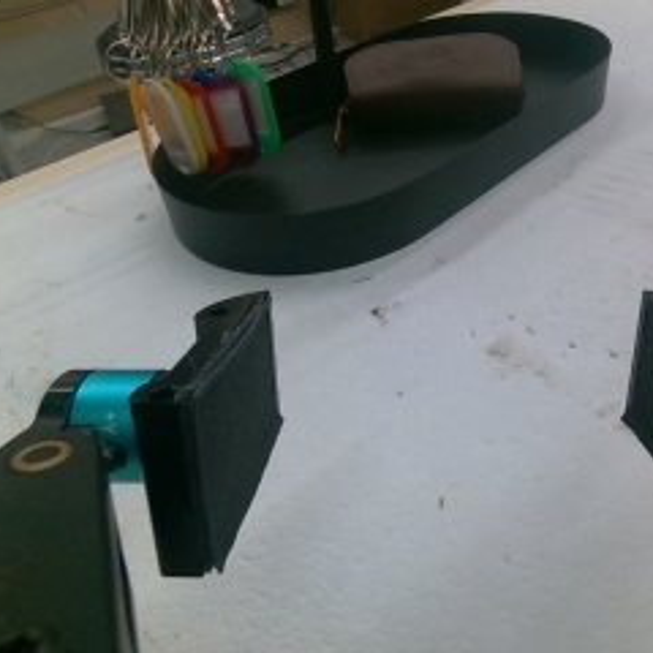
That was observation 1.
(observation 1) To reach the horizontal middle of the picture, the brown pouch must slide left.
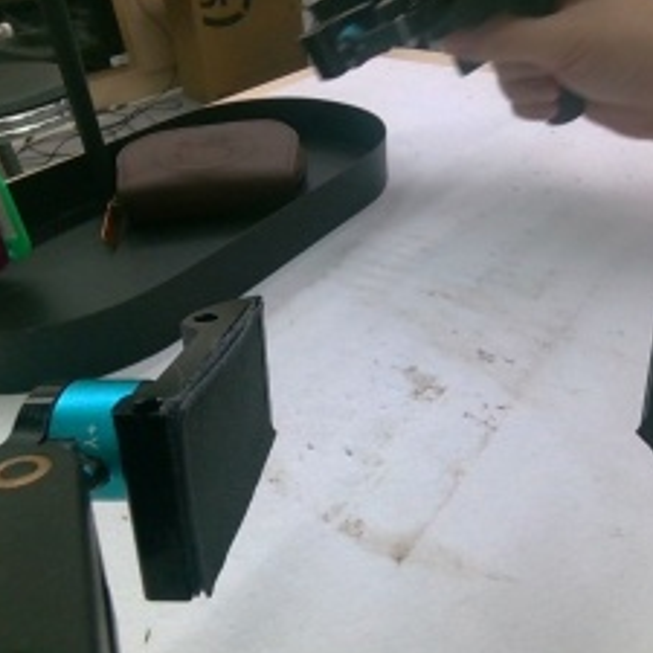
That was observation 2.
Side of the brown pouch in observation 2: left.
